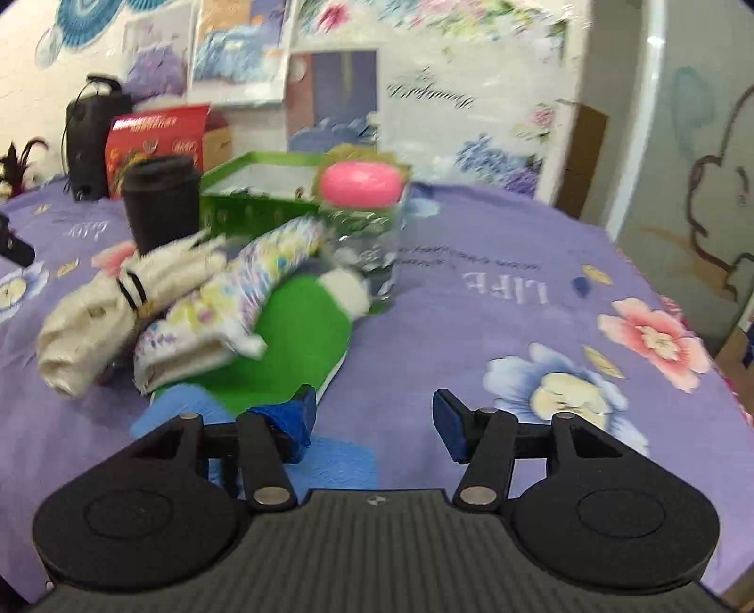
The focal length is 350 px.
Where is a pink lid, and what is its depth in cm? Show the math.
Position in the image: (354, 184)
Edge pixels: (319, 185), (403, 185)
Apparent size = 403 − 319 = 84 px
True size ≈ 6.7 cm
Depth = focal length × true size ÷ apparent size = 350 × 6.7 ÷ 84 = 27.9 cm
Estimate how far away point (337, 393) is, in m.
0.230
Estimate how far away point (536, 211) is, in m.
0.565
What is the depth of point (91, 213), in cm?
45.8
